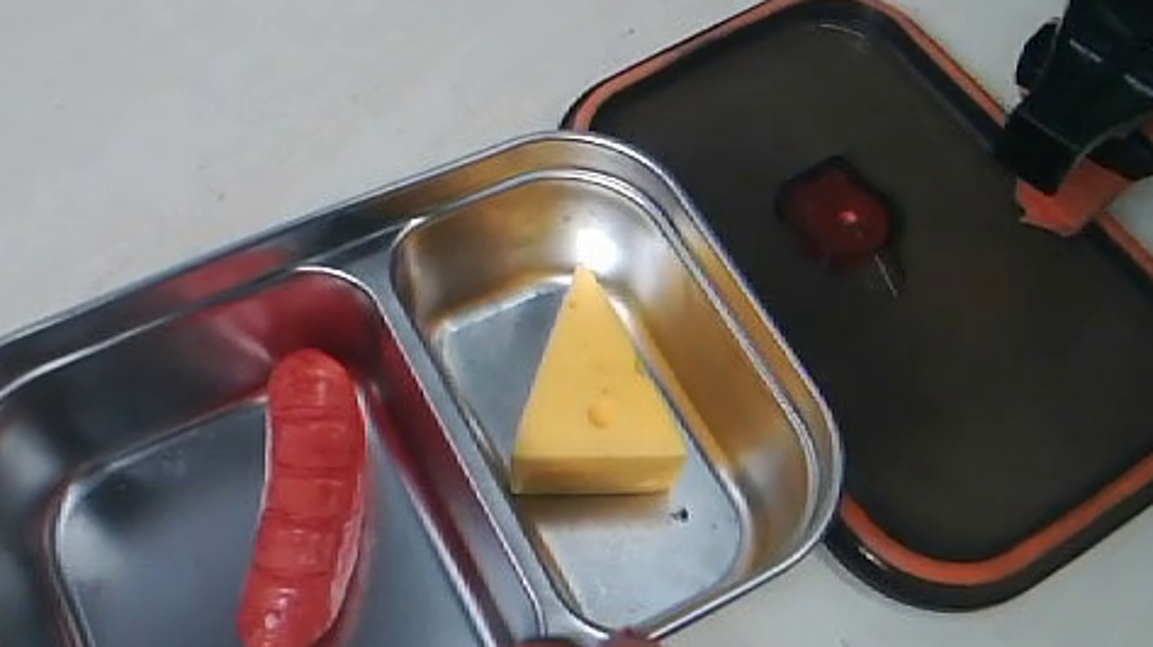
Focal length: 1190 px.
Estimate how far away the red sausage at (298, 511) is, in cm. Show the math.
Actual size: about 3.0 cm
Edge pixels: (261, 507), (367, 520)
Apparent size = sqrt((367 - 261)^2 + (520 - 507)^2) = 107 px
Depth = focal length * actual size / apparent size = 1190 * 3.0 / 107 = 33.4 cm
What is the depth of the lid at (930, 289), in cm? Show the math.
Actual size: about 22.9 cm
Edge pixels: (753, 9), (1092, 546)
Apparent size = sqrt((1092 - 753)^2 + (546 - 9)^2) = 635 px
Depth = focal length * actual size / apparent size = 1190 * 22.9 / 635 = 42.9 cm
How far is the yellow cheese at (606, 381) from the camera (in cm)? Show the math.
Actual size: about 5.7 cm
Edge pixels: (596, 494), (613, 308)
Apparent size = sqrt((613 - 596)^2 + (494 - 308)^2) = 187 px
Depth = focal length * actual size / apparent size = 1190 * 5.7 / 187 = 36.3 cm
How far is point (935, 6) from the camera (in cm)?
47.4
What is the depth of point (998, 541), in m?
0.364
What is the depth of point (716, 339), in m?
0.354
